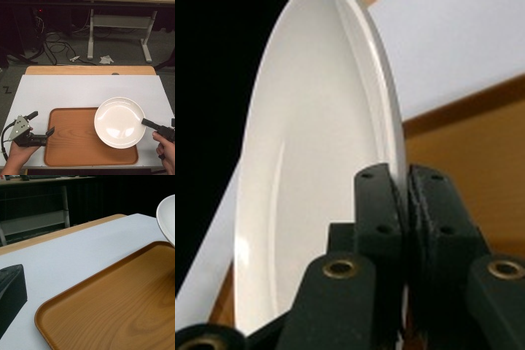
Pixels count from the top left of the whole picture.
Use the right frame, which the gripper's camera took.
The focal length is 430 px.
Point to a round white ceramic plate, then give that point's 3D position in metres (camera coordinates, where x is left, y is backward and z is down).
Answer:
(309, 146), at (0.020, -0.218, -0.014)

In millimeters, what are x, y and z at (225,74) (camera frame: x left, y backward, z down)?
(390, -1373, -315)

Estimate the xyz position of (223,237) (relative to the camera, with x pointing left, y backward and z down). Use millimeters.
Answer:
(166, -570, 83)

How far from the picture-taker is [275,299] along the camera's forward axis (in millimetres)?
232

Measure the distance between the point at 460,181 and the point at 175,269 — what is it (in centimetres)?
119.0

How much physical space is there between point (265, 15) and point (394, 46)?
3.709ft

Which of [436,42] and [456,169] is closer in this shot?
[456,169]

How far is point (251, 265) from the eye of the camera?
25.2 cm

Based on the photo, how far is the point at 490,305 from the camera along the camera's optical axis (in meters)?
0.06

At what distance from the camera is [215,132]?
4.398 feet

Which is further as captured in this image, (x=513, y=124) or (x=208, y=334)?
(x=513, y=124)

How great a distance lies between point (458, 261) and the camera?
0.252ft

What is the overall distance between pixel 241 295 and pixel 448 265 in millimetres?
198

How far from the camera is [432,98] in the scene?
12.62 inches

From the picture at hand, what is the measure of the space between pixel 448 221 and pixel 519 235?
0.13 m

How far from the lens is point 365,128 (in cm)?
17.2

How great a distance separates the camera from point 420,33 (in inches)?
15.27
